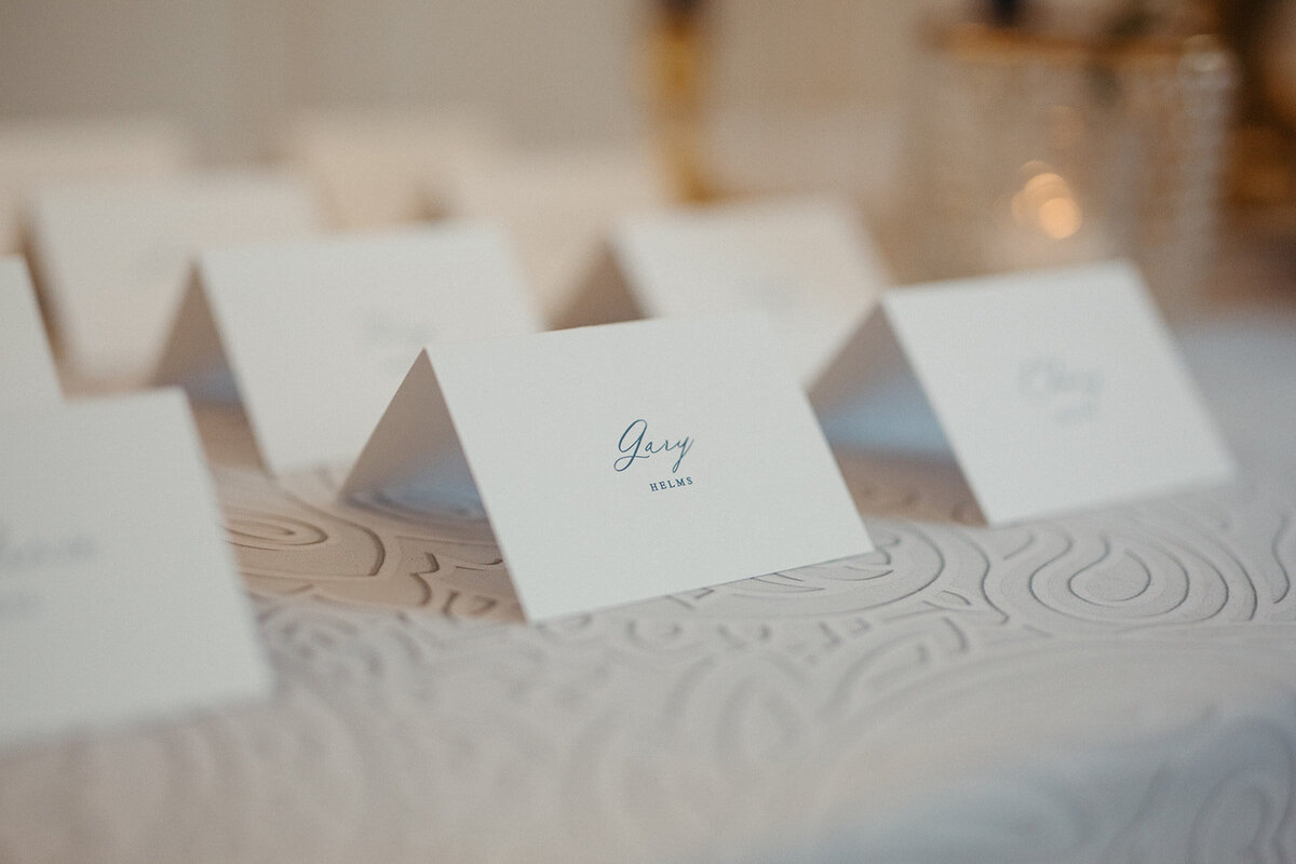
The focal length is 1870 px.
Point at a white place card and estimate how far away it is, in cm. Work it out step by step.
Location: (620, 459)
Endpoints: (375, 432), (841, 482)
Size in the image = √((841 - 375)² + (482 - 432)²) = 469 px
True size ≈ 10.6 cm
Depth = focal length · true size / size in the image = 1870 · 10.6 / 469 = 42.3 cm
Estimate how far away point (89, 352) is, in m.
0.592
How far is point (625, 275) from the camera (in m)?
0.583
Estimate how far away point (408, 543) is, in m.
0.446
